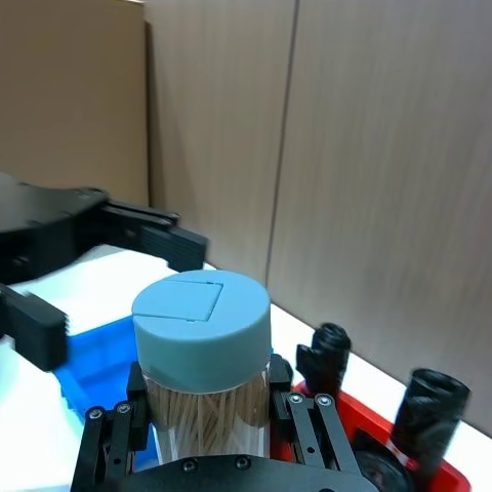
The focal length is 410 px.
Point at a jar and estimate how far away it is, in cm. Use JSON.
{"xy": [203, 320], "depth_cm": 12.3}
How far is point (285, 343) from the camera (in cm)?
62.9
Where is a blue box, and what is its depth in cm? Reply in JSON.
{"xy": [93, 376], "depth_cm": 54.4}
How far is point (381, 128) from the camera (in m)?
0.496
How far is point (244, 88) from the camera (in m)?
0.658
